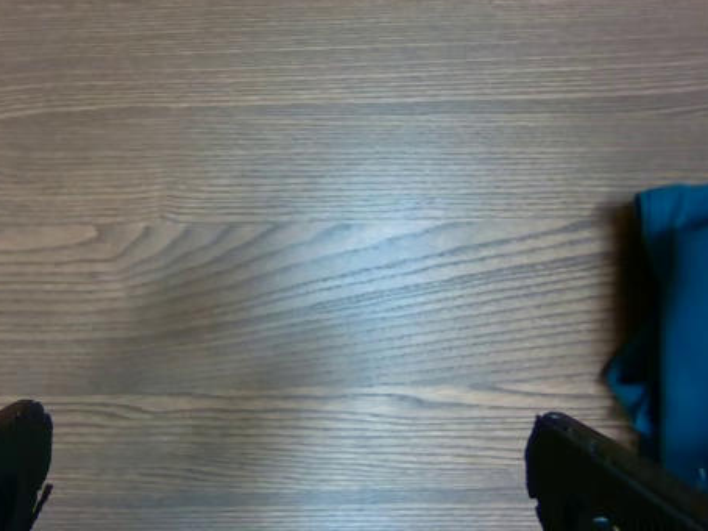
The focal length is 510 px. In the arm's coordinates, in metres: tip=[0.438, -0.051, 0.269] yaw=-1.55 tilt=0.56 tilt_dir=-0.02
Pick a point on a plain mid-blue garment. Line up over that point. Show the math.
Plain mid-blue garment: pixel (699, 374)
Where the gripper would land: (281, 336)
Gap right in the image ≈ 0.273 m
Gap up in the image ≈ -0.019 m
Image right, in the arm's axes = (cos(yaw), sin(yaw)) = (cos(-1.55), sin(-1.55)) = (0.021, -1.000)
Image up, in the arm's axes = (-sin(yaw), cos(yaw)) = (1.000, 0.021)
Move = gap right * image right + gap up * image up = 0.273 * (0.021, -1.000) + (-0.019) * (1.000, 0.021) = (-0.013, -0.273) m
Goal = tip + move = (0.438, -0.051) + (-0.013, -0.273) = (0.425, -0.324) m
Distance to move = sqrt((-0.013)^2 + (-0.273)^2) = 0.273 m
Lined up before moving (within 0.02 m)? 0.273 >= 0.02, so no
